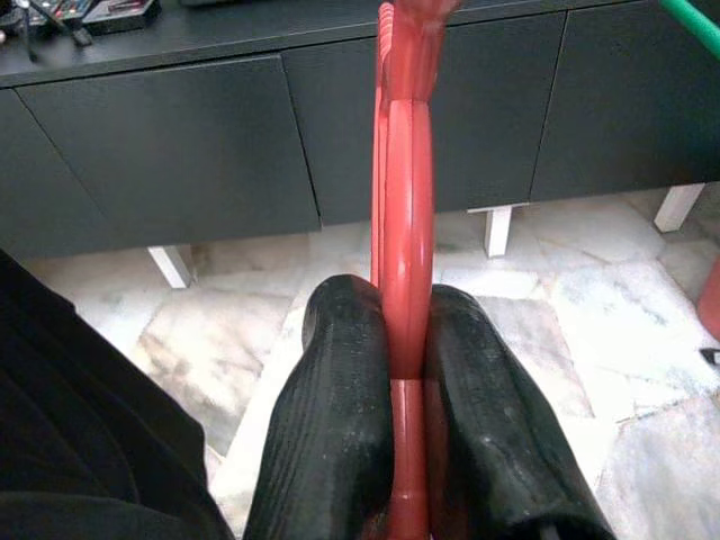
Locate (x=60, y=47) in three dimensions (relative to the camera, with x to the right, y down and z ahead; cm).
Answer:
(-43.7, -31.3, 64.0)

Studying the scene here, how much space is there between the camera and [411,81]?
3.44 inches

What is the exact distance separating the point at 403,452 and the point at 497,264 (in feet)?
3.196

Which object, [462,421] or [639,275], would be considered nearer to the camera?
[462,421]

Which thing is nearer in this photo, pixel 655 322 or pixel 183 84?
pixel 183 84

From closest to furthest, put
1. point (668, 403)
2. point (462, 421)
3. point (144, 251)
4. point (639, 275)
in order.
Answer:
point (462, 421) → point (668, 403) → point (639, 275) → point (144, 251)

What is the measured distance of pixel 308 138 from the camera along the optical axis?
2.250 feet

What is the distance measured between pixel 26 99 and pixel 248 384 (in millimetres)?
578

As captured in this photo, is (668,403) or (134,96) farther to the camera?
(668,403)

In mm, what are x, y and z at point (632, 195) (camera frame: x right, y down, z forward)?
(649, -177, 1098)

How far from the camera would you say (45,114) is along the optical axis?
643mm

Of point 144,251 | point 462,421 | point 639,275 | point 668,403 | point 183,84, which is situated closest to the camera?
point 462,421

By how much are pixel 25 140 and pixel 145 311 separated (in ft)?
1.493

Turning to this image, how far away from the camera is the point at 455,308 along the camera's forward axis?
7.9 centimetres

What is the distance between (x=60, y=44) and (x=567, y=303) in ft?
3.203

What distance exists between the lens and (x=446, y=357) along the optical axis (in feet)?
0.225

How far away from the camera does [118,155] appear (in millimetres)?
698

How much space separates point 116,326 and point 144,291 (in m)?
0.104

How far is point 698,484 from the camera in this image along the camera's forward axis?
682 mm

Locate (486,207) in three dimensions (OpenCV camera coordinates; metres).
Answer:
(0.216, -0.108, 0.814)

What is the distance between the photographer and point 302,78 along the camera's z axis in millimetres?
615

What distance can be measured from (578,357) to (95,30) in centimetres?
96.9

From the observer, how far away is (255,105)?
64.1 centimetres
